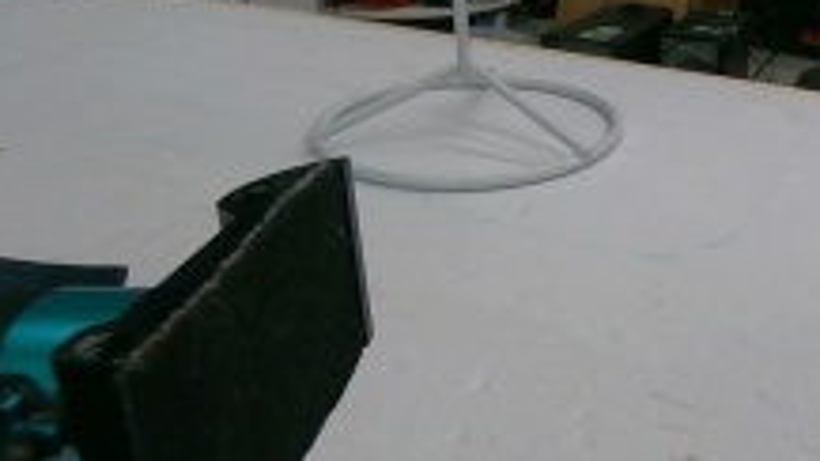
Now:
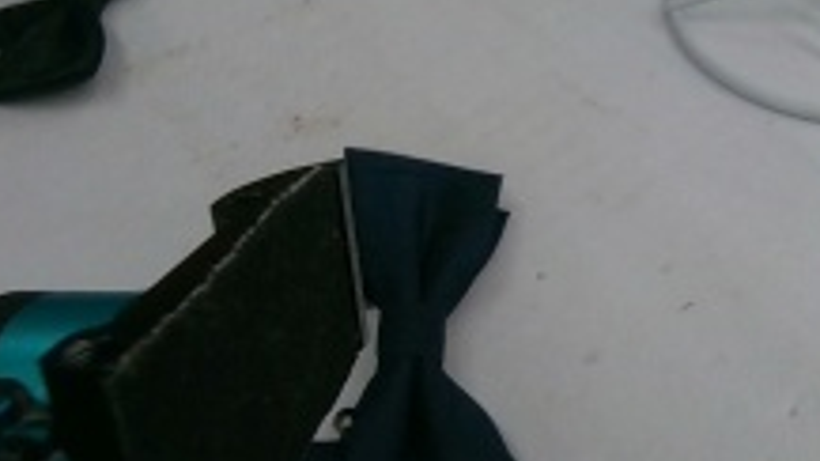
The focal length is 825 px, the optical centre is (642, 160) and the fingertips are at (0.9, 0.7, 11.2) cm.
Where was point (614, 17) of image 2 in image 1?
[256, 159]
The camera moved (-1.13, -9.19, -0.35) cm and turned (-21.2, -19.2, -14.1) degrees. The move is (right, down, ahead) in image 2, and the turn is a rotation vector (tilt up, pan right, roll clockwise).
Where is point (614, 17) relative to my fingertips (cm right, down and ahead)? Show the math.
Match in image 1: (256, 159)
Lens distortion: small
Without the rotation = (256, 159) rotated by (21.2, 19.2, 14.1) degrees = (588, -209)
Shift in y = -209 − 17 = -226 px
Pixels from centre = -209 − 160 = -369 px
Depth = (focal length × move down − pixels from centre × move ahead) / shift = (825 × (-9.19) − (-369) × (-0.35)) / (-226) = (-7581.75 − 129.15) / (-226) = -7710.9 / (-226) = 34.1 cm
Right of the camera = (x − centre x) × depth / focal length = (614 − 642) × 34.1 / 825 = -1.2 cm
Down from the camera = (y − centre y) × depth / focal length = (17 − 160) × 34.1 / 825 = -5.9 cm
From the fingertips = (right, down, depth) − fingertips = (-1.2, -5.9, 34.1) − (0.9, 0.7, 11.2) = (-2.1, -6.6, 22.9) cm
Would the fingertips close on that exact spot? no
